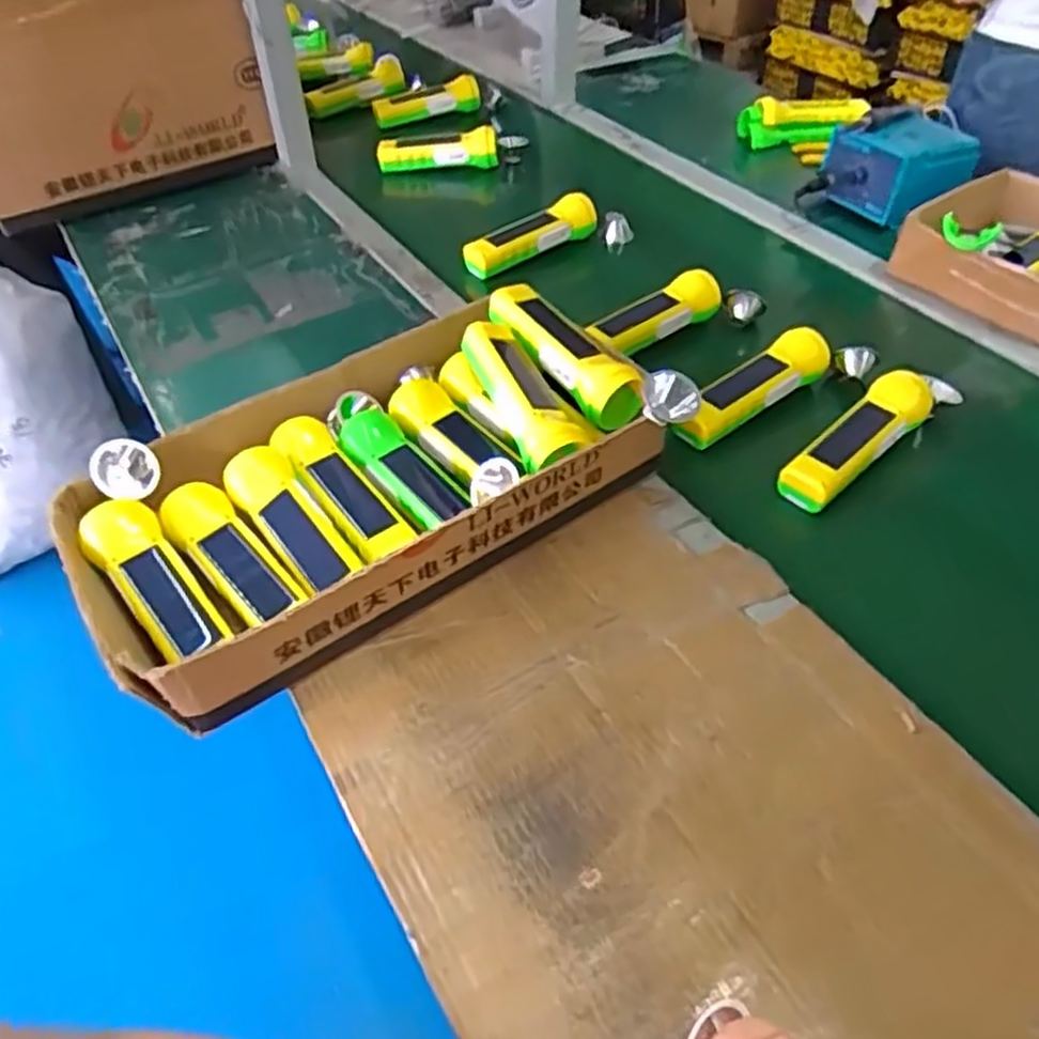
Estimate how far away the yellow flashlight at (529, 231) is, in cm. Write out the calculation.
Opposite edges: (466, 270), (595, 206)
Real size ≈ 16.7 cm
Size in the image = √((595 - 466)² + (270 - 206)²) = 144 px
Focal length ≈ 800 px
Distance from the camera = focal length · real size / size in the image = 800 · 16.7 / 144 = 92.8 cm
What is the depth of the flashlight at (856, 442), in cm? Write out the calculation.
Opposite edges: (791, 502), (923, 377)
Real size ≈ 15.3 cm
Size in the image = √((923 - 791)² + (502 - 377)²) = 182 px
Distance from the camera = focal length · real size / size in the image = 800 · 15.3 / 182 = 67.3 cm
